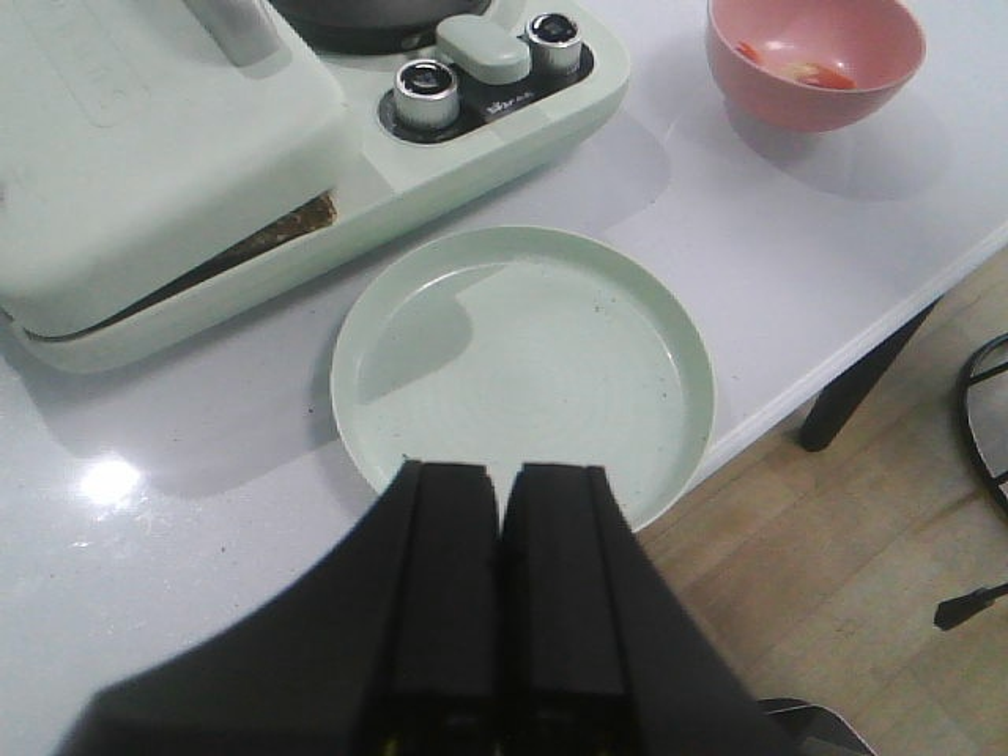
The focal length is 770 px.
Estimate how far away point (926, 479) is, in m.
1.295
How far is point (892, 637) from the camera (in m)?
1.155
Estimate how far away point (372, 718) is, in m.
0.068
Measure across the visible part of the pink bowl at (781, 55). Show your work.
Physical span ≈ 12.3 cm
Edges: (711, 66), (919, 66)
Span in the image = 919 - 711 = 208 px
